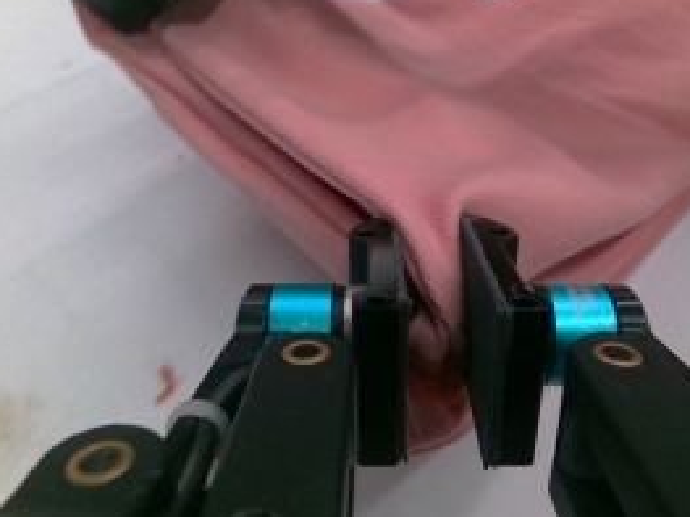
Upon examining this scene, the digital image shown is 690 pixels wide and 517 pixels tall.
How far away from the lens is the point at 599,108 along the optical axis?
224mm

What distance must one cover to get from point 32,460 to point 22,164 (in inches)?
4.77

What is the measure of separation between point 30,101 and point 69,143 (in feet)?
0.120

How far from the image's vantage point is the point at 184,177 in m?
0.220

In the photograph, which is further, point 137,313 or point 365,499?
point 137,313

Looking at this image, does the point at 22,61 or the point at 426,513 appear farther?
the point at 22,61

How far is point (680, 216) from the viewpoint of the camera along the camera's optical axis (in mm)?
200

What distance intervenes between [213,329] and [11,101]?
15.2cm

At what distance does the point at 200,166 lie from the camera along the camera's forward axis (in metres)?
0.223

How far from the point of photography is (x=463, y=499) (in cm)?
14.6

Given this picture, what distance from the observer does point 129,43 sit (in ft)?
0.449

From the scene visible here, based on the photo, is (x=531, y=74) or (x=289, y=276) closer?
(x=289, y=276)

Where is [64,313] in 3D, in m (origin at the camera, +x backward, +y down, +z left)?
(-0.185, 0.017, 0.089)

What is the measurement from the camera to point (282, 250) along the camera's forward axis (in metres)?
0.198

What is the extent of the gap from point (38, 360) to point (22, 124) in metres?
0.115

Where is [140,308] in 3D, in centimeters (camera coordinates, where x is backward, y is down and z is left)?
(-18.5, 1.6, 6.5)

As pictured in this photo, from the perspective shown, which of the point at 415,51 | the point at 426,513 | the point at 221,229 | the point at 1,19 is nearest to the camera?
the point at 426,513

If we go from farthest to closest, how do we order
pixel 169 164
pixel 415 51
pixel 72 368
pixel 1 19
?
1. pixel 1 19
2. pixel 415 51
3. pixel 169 164
4. pixel 72 368

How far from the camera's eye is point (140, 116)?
0.791 feet

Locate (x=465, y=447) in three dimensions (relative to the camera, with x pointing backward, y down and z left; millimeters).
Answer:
(-153, 51, -33)

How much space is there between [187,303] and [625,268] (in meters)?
0.146

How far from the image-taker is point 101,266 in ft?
0.642

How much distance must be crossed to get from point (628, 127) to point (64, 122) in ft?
0.747
